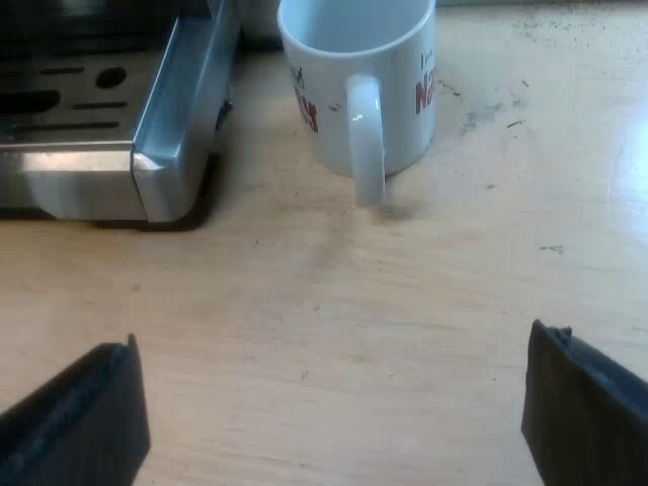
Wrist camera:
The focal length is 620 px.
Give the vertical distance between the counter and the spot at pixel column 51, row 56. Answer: 5.7 cm.
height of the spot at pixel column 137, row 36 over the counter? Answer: 5.7 cm.
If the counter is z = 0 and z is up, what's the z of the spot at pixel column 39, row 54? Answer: 5.7 cm.
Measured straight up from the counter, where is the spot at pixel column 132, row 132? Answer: 5.8 cm.
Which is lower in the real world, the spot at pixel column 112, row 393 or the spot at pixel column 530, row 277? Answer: The spot at pixel column 530, row 277.
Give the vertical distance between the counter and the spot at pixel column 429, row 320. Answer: 0.0 cm.
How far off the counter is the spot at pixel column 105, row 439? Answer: 20.7 cm.
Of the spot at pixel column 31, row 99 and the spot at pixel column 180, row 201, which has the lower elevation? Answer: The spot at pixel column 180, row 201.
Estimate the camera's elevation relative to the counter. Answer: 29.0 cm.
